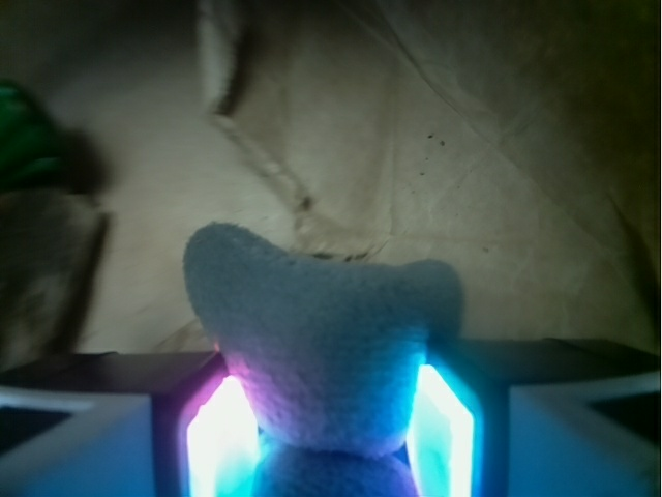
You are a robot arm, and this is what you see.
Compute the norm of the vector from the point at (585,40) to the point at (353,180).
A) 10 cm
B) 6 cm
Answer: B
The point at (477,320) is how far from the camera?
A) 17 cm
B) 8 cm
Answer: B
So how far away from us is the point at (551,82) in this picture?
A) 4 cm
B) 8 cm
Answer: B
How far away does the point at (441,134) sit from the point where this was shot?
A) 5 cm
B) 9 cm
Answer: B
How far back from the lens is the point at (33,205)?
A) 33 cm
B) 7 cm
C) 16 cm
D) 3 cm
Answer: B
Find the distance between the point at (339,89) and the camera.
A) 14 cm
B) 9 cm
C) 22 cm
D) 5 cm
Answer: B
